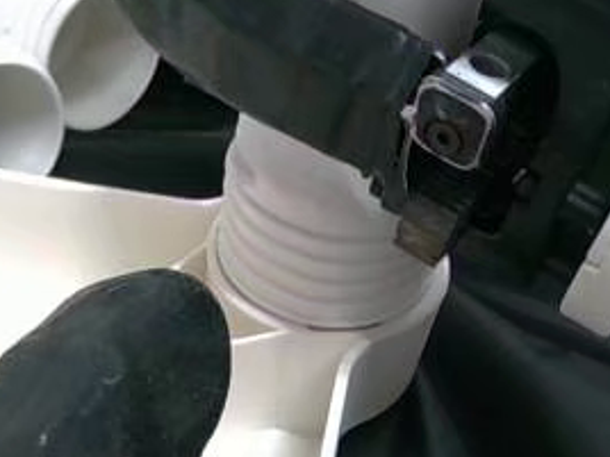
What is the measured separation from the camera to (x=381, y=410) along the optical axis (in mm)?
220

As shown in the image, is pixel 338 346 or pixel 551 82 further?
pixel 338 346

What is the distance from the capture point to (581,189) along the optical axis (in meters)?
0.14

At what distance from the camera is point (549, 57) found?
13.8 cm

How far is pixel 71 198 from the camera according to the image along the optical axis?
21.4cm

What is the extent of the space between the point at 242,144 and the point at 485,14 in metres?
0.06

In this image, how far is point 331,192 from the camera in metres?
0.17

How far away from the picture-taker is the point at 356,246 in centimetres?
18.2

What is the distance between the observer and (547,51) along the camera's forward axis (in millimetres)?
138

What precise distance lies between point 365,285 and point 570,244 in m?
0.05

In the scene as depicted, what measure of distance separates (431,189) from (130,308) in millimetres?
68

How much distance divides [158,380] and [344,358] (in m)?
0.12

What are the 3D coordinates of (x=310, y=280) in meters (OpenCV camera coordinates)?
(0.001, 0.011, 0.191)

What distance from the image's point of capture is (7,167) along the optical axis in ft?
0.86

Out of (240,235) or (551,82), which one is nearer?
(551,82)

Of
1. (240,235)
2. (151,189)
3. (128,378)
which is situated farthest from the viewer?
(151,189)

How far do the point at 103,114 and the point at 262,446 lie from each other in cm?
12.3

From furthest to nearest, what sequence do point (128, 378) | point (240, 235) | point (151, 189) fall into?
point (151, 189) > point (240, 235) > point (128, 378)

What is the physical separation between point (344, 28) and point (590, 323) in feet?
0.21

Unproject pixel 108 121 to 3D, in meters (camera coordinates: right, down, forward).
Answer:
(-0.057, -0.032, 0.281)

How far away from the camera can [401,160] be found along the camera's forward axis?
0.14 metres

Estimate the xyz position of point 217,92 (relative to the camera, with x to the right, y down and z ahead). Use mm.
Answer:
(-14, -23, 158)

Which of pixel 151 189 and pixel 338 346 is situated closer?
pixel 338 346
